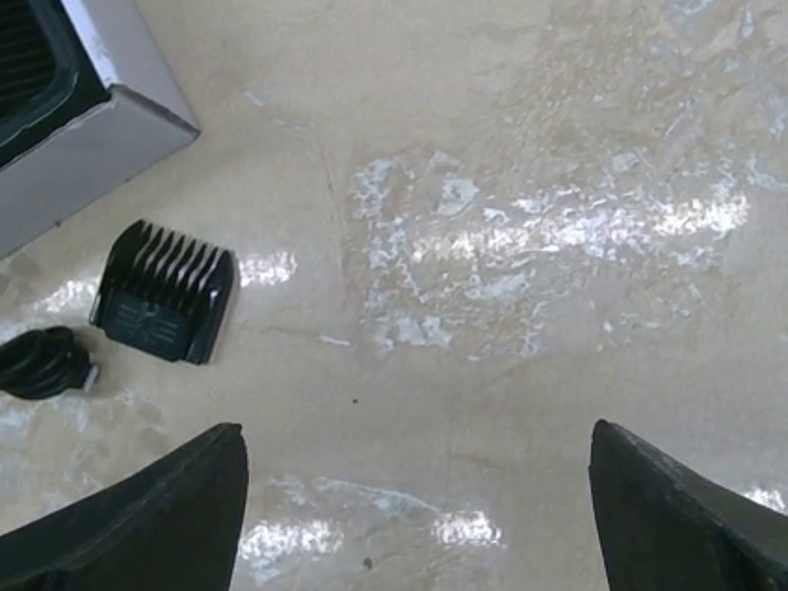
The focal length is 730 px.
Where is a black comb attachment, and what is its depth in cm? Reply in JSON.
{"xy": [168, 283], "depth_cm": 28.3}
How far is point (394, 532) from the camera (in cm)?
28.5
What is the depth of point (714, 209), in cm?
26.3
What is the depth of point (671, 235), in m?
0.27
